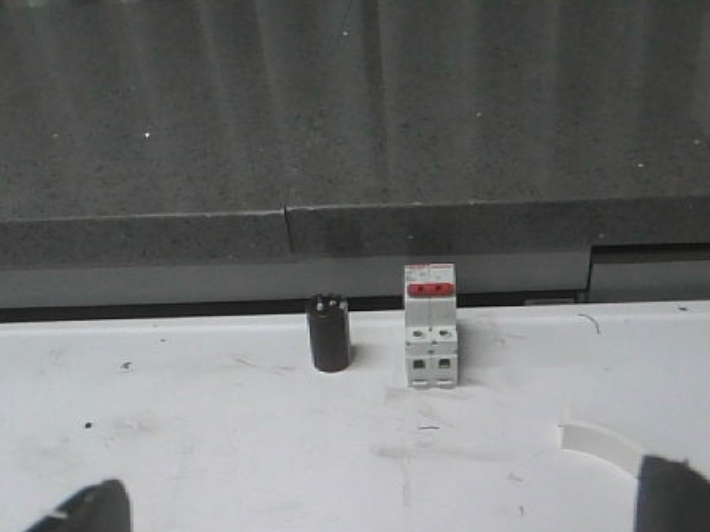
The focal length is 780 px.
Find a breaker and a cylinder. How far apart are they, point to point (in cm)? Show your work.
Breaker: pixel (429, 326), depth ≈ 52.8 cm
Cylinder: pixel (329, 332), depth ≈ 54.7 cm
Difference across the image ≈ 6.9 cm
Depth difference = 54.7 − 52.8 = 1.9 cm
Straight-line distance = √(difference across the image² + depth difference²) = √(6.9² + 1.9²) = 7.2 cm
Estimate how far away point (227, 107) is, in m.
0.740
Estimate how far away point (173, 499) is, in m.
0.480
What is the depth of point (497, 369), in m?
0.556
